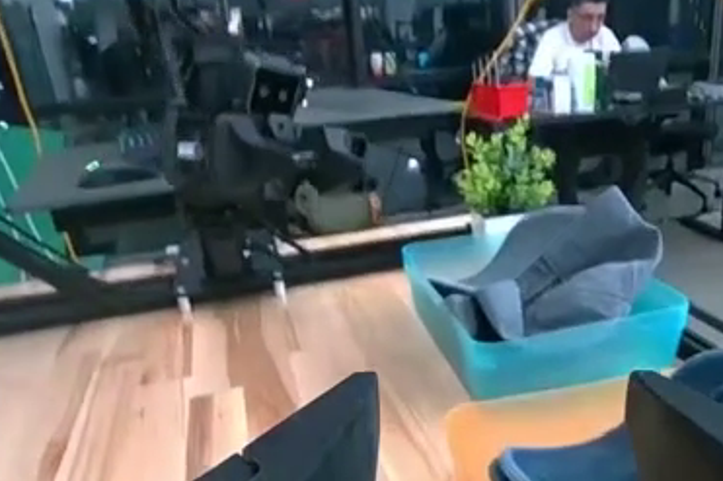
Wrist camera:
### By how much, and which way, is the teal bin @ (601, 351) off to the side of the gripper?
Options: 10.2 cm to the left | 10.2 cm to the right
10.2 cm to the right

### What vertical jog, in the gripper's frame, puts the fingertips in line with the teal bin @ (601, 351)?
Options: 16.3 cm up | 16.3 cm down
16.3 cm down

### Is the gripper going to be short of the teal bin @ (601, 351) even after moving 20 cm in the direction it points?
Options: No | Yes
Yes

